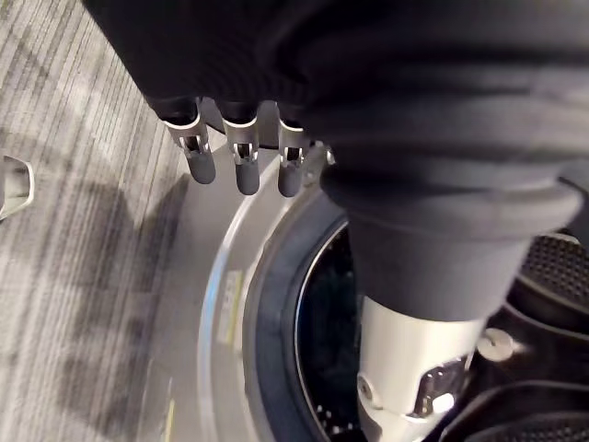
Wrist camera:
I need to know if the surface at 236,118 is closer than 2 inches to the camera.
no
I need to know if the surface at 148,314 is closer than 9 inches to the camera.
no
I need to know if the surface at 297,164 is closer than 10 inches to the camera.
yes
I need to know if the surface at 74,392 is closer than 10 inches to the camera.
no
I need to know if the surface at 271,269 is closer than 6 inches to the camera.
no
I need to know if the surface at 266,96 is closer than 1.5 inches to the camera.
no
